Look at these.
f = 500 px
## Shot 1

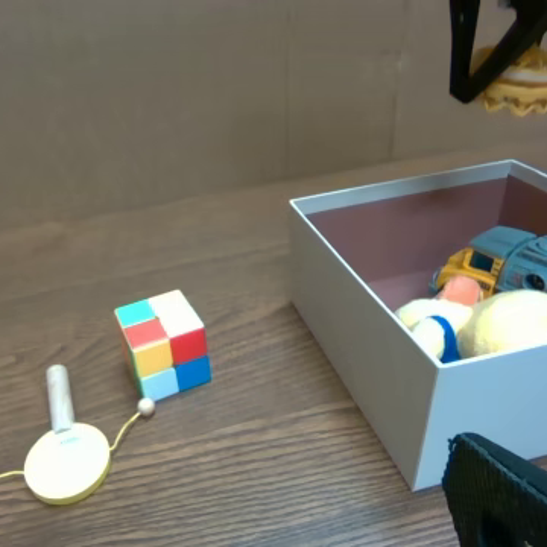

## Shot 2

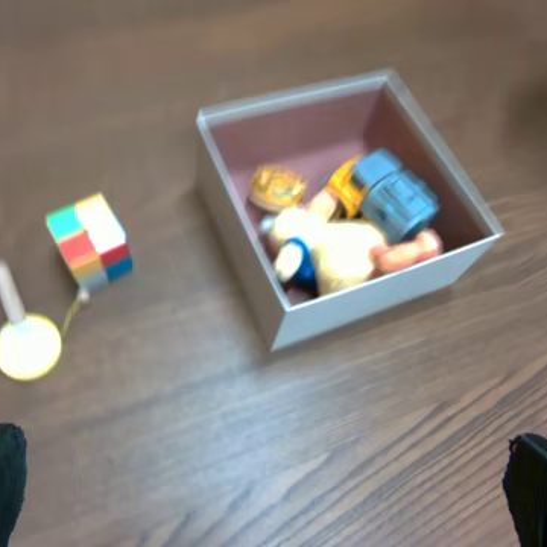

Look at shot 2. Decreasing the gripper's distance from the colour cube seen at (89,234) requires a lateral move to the left.
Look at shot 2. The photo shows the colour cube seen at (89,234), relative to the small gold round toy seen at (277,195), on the left.
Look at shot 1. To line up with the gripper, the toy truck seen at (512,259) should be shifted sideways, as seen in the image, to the left.
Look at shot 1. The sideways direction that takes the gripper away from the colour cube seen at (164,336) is right.
